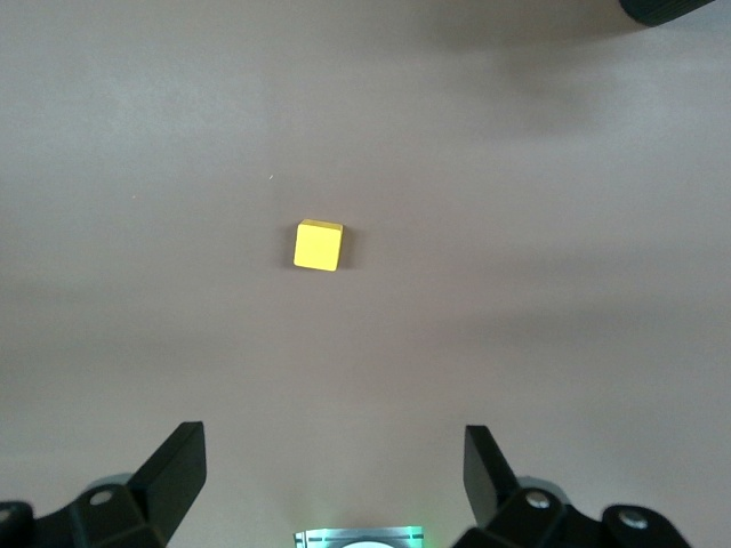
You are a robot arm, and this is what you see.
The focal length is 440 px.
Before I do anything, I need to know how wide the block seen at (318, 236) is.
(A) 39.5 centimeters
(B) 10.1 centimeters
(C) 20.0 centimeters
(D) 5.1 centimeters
(D)

